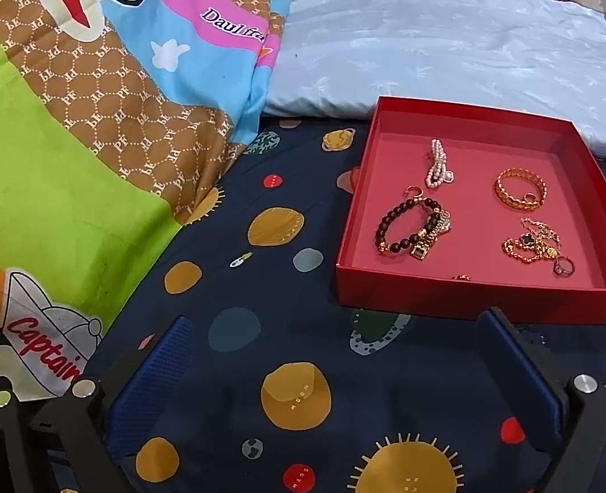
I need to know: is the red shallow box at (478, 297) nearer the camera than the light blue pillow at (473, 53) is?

Yes

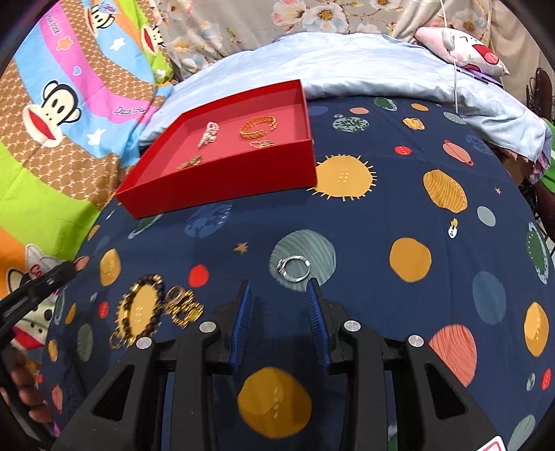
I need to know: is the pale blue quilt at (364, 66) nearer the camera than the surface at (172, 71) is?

Yes

